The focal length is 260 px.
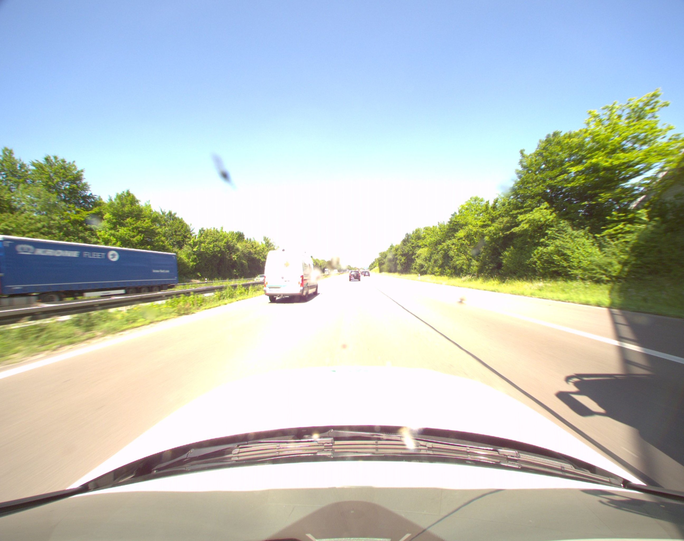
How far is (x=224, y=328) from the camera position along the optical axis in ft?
22.6

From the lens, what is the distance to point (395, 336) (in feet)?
19.3

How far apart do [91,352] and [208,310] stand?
5.50 meters

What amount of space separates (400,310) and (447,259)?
1192 inches

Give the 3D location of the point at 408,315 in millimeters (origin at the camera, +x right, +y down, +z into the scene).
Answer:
(2090, 1562, 8666)

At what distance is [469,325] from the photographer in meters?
7.06

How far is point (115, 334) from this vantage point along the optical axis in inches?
254

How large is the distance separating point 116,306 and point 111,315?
51 cm

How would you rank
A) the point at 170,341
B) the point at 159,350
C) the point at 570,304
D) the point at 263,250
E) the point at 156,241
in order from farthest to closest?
the point at 263,250
the point at 156,241
the point at 570,304
the point at 170,341
the point at 159,350

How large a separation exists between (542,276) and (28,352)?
80.1 feet

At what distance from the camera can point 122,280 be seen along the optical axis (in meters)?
20.8

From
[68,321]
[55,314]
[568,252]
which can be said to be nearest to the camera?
[55,314]

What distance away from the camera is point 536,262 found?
62.3 ft

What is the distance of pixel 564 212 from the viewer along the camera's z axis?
59.3 ft

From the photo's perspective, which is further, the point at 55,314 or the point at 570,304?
the point at 570,304

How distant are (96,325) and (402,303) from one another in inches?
427

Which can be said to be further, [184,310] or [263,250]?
[263,250]

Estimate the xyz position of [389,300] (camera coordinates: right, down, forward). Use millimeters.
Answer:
(2207, 1592, 13226)

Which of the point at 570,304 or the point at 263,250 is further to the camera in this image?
the point at 263,250

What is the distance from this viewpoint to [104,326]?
7089 mm

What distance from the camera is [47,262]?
15.7 m

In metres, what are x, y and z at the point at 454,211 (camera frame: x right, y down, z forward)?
(15.46, -8.21, 36.85)

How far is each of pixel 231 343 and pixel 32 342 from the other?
4229 millimetres
